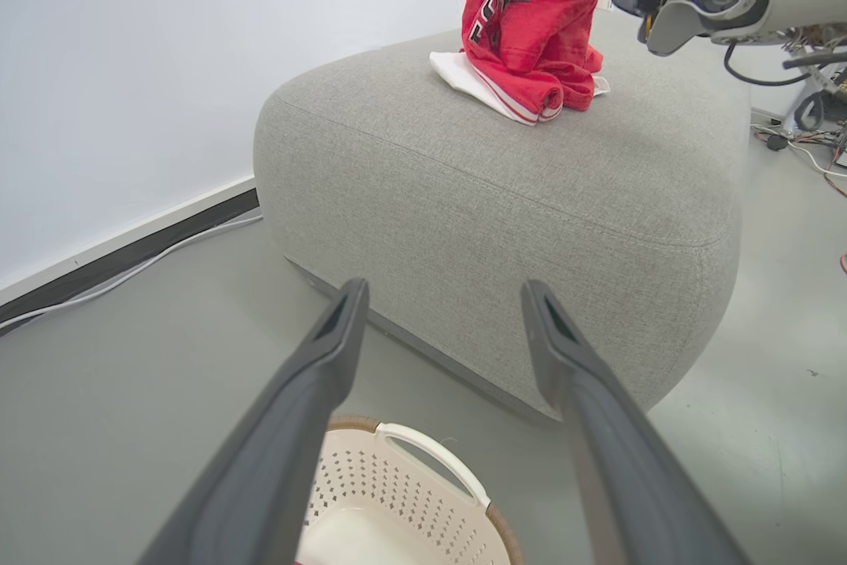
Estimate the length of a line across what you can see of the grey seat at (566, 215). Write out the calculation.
Physical size ~ 51.2 cm
Edges: (275, 240), (736, 201)
Apparent size = sqrt((736 - 275)**2 + (240 - 201)**2) = 463 px
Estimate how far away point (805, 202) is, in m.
1.037
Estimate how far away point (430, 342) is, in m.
0.442
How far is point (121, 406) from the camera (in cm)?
46.2
